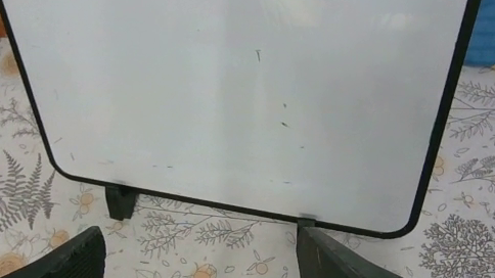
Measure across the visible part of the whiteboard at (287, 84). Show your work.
Actual size ~ 29.3 cm
Opposite edges: (27, 84), (454, 84)
Apparent size = 454 - 27 = 427 px
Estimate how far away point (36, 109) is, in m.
0.36
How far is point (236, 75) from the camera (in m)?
0.28
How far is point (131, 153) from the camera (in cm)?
35.0
